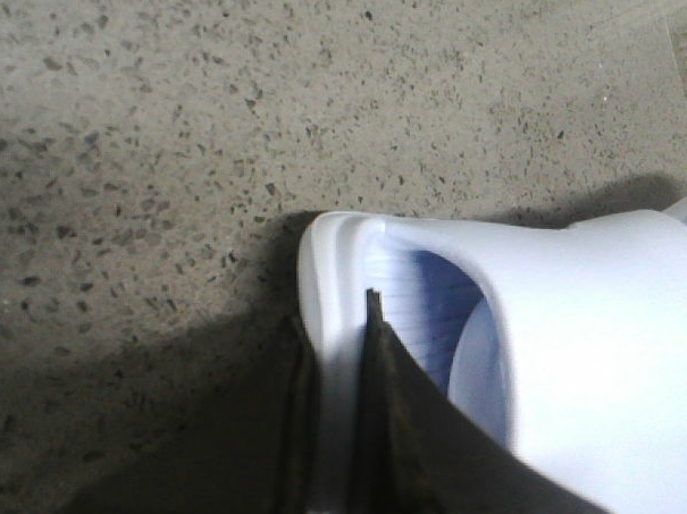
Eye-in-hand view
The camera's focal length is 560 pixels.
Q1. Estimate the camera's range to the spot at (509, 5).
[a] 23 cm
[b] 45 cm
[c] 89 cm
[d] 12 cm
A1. [a]

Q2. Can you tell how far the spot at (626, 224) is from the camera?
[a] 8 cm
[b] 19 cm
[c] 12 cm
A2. [b]

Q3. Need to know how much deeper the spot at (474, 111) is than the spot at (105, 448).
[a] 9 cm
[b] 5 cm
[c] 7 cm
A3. [a]

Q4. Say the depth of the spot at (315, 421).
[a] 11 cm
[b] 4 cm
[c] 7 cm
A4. [a]

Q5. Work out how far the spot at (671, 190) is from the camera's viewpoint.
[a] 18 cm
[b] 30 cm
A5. [b]

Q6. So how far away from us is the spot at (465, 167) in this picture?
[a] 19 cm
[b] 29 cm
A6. [a]

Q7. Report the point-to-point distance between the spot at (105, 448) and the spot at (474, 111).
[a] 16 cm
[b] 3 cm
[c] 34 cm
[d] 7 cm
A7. [a]

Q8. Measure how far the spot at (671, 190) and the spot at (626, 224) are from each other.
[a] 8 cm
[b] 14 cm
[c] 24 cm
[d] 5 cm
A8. [b]

